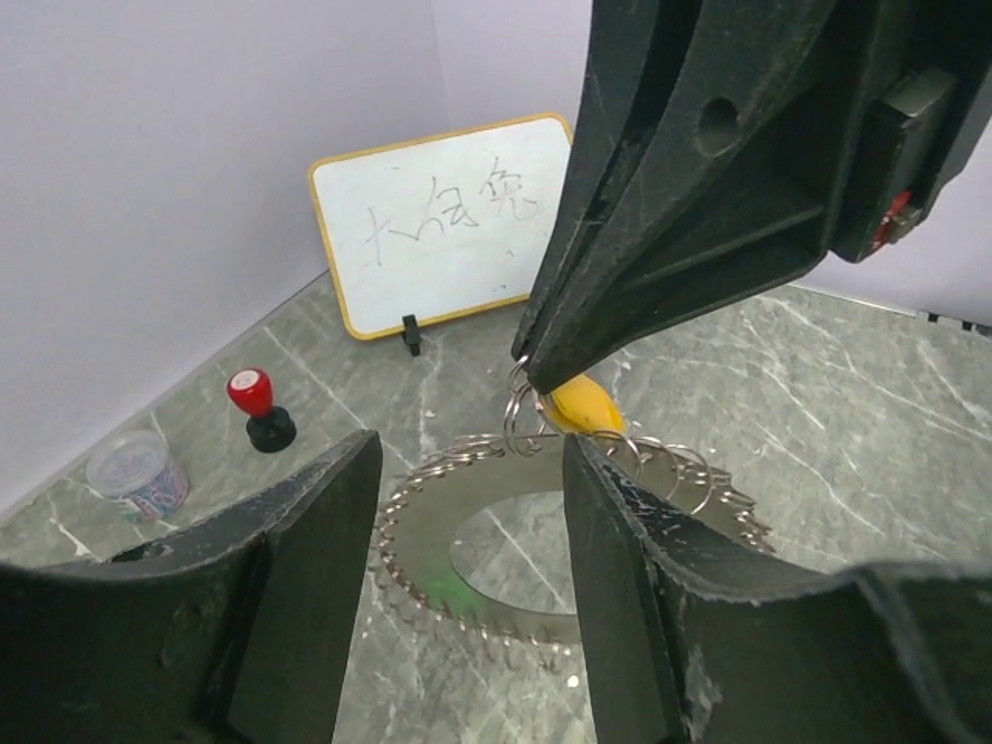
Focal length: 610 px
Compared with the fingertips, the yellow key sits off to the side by 2.4cm to the right.
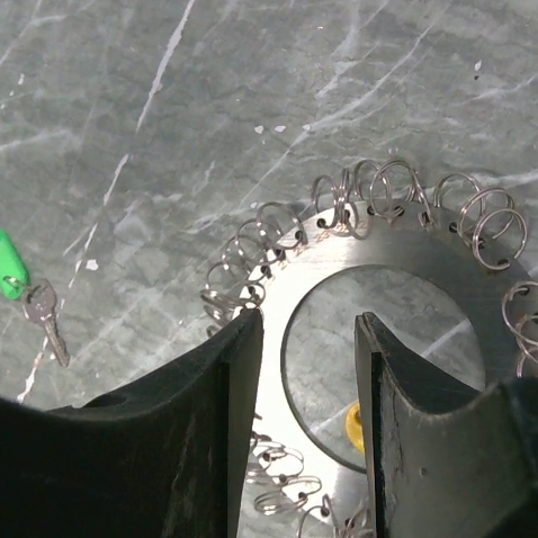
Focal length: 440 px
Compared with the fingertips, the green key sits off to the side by 19.0cm to the left.
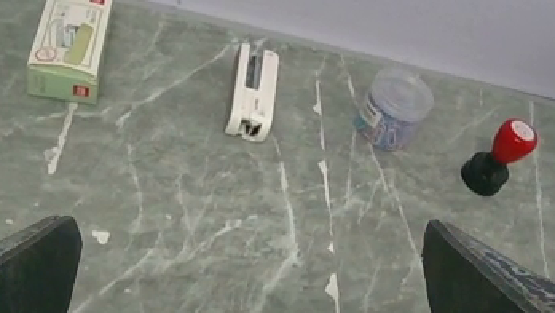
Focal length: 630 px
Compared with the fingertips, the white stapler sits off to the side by 2.3cm to the left.
